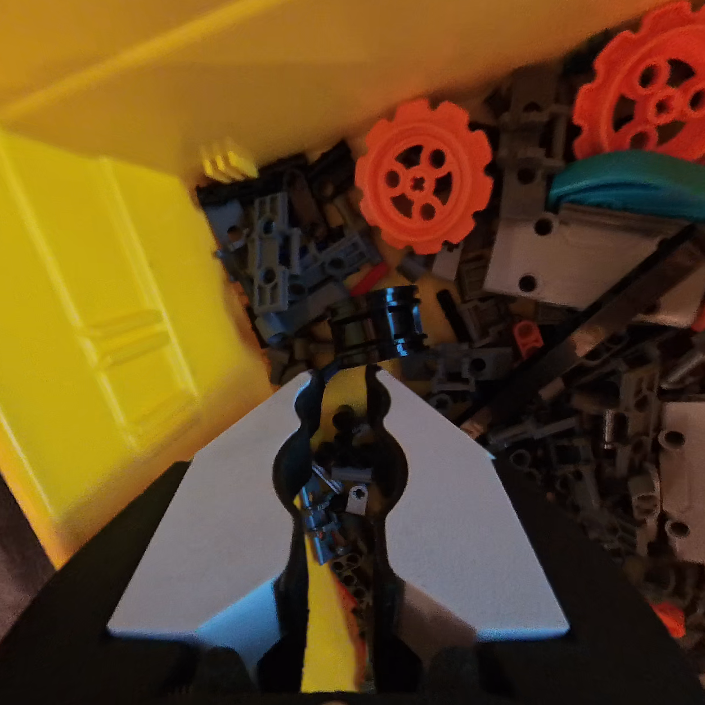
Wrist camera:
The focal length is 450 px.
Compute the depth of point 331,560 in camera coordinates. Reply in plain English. Point 331,560 is at a depth of 18.0 cm.
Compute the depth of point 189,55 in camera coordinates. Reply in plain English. Point 189,55 is at a depth of 8.9 cm.
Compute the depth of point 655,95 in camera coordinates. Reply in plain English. Point 655,95 is at a depth of 12.3 cm.
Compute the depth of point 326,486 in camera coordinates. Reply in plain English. Point 326,486 is at a depth of 17.8 cm.
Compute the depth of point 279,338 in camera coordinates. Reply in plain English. Point 279,338 is at a depth of 16.3 cm.
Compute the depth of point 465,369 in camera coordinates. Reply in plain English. Point 465,369 is at a depth of 15.0 cm.
